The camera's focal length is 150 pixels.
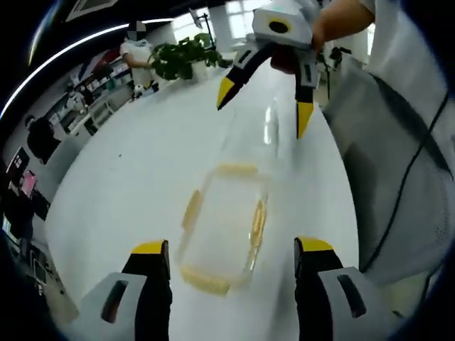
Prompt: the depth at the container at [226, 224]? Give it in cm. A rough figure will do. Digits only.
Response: 21

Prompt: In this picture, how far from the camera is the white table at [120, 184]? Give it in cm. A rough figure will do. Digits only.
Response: 30

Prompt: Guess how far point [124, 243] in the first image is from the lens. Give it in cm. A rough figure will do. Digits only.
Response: 21

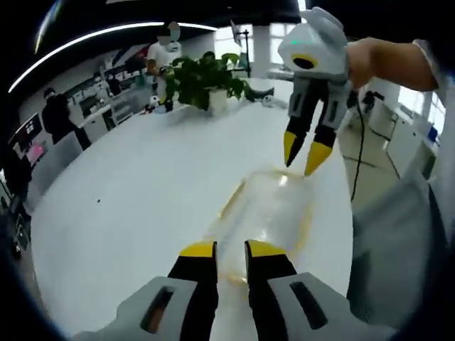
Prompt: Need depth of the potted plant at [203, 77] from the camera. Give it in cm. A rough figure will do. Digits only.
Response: 50

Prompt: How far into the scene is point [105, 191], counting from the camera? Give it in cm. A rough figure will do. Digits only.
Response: 32

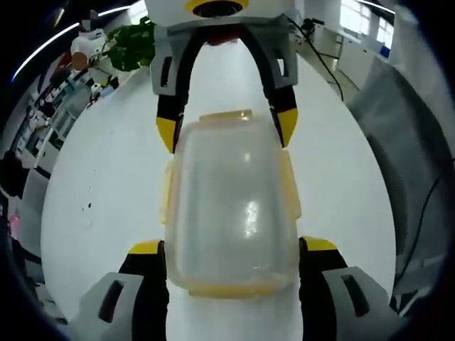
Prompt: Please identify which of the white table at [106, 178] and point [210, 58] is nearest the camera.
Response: white table at [106, 178]

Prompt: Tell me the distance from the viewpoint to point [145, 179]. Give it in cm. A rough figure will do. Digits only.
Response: 22

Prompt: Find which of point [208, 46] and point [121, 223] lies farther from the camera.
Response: point [208, 46]

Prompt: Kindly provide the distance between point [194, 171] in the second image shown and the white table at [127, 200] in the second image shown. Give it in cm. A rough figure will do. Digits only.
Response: 19

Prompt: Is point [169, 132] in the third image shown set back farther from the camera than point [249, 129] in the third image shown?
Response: no

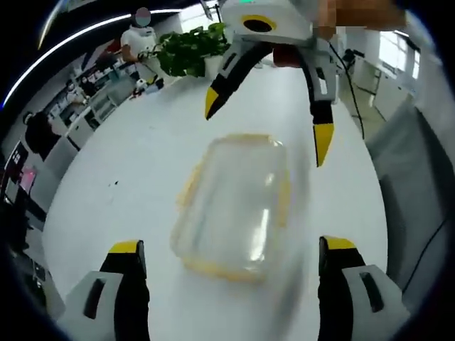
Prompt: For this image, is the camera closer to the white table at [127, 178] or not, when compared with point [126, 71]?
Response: yes

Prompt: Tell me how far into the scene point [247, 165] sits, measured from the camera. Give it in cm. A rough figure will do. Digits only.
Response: 27

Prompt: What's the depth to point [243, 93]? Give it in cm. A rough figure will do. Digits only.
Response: 45

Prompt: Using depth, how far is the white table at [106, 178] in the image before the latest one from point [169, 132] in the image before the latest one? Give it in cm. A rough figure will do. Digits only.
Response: 23

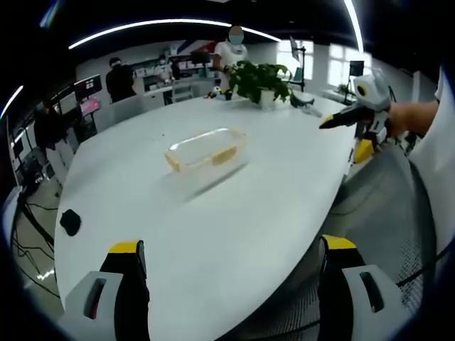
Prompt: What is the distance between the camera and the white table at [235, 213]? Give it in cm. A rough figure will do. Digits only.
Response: 27

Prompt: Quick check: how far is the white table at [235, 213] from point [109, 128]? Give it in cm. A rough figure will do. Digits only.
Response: 104

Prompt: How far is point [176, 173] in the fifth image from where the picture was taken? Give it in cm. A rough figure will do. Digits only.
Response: 36

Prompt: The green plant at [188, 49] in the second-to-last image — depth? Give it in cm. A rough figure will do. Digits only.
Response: 41

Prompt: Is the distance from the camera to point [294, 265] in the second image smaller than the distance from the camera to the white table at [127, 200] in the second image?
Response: yes

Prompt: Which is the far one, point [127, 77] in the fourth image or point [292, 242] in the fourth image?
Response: point [127, 77] in the fourth image

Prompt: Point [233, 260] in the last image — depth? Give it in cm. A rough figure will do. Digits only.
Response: 20

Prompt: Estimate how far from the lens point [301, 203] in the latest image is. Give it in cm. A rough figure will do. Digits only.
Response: 28

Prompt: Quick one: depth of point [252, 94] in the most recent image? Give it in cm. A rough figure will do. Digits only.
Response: 75

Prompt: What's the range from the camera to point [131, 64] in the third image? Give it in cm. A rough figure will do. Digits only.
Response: 38

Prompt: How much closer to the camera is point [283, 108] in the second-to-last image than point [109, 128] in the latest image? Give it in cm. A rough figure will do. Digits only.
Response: 38

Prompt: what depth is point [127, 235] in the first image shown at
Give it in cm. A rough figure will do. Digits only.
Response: 22

